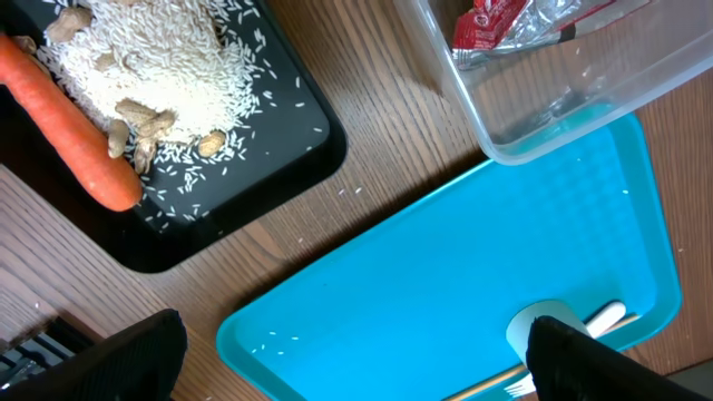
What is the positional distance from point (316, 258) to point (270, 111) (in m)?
0.14

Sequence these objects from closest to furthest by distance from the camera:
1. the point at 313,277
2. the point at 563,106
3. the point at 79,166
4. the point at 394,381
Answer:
1. the point at 79,166
2. the point at 563,106
3. the point at 313,277
4. the point at 394,381

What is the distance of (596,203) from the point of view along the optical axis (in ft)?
1.07

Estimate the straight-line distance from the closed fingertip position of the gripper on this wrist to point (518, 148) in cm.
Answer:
14.3

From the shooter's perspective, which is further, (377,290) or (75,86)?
(377,290)

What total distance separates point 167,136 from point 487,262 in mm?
291

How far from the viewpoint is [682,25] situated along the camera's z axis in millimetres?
220

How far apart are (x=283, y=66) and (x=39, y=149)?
0.554ft

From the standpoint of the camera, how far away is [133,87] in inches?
9.03

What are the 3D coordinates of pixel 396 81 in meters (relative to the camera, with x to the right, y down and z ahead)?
(0.028, -0.086, 0.260)

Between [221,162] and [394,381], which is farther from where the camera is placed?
[394,381]

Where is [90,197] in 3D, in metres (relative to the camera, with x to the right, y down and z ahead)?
(-0.189, -0.003, 0.254)

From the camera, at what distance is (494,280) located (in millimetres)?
355

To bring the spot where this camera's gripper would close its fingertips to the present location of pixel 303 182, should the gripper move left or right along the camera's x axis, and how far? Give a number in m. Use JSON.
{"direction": "left", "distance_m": 0.039}

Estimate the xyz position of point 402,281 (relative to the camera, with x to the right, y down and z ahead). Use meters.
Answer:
(0.042, 0.075, 0.342)

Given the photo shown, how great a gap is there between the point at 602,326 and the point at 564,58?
0.29 m

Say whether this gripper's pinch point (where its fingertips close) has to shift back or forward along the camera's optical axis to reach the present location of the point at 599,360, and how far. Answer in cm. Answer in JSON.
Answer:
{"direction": "back", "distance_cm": 2.6}

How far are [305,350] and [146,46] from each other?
29.9 cm

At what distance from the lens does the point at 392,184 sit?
297 mm

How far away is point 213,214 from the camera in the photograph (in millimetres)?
287

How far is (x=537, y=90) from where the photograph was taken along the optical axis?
0.890 feet

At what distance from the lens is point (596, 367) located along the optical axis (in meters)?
0.07

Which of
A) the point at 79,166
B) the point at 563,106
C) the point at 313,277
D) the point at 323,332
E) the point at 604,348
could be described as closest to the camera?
the point at 604,348

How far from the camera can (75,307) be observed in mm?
318

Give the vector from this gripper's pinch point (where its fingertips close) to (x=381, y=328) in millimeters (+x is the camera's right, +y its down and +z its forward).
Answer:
(25, 95, 272)

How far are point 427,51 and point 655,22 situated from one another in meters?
0.15
